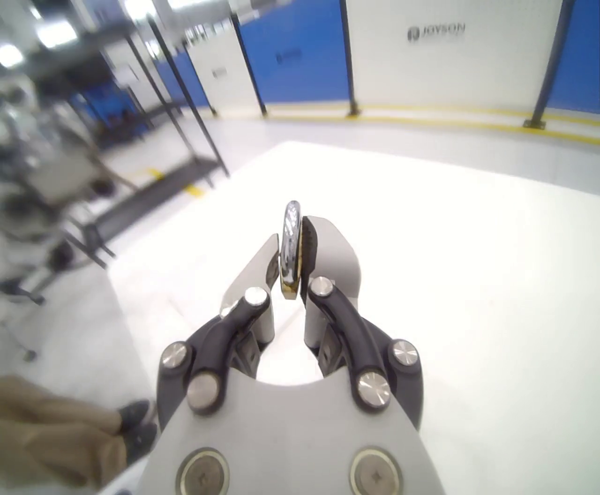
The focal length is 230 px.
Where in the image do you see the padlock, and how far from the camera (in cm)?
(288, 253), 10.3 cm

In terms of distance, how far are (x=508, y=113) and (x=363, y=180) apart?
1.897m

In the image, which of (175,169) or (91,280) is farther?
(91,280)

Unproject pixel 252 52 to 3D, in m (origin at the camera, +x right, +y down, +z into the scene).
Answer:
(-0.497, -1.977, 2.364)

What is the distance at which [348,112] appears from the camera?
2273 millimetres

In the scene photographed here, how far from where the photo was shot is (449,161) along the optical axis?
140.0 cm

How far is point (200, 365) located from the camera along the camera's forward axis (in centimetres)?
6.3

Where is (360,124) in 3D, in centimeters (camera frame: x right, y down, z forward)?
(56.4, -100.7, 203.9)

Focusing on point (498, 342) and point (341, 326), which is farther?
point (498, 342)

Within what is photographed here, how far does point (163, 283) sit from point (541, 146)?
203.8 centimetres

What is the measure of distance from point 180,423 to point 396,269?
294 mm

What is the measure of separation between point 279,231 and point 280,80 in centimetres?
261.4

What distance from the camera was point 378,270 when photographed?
0.306 m

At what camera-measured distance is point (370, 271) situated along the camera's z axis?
1.010 ft

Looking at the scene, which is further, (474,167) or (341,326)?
(474,167)

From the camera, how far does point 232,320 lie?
0.081 metres

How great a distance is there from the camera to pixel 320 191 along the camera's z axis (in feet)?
1.559

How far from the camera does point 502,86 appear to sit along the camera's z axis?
1445 millimetres
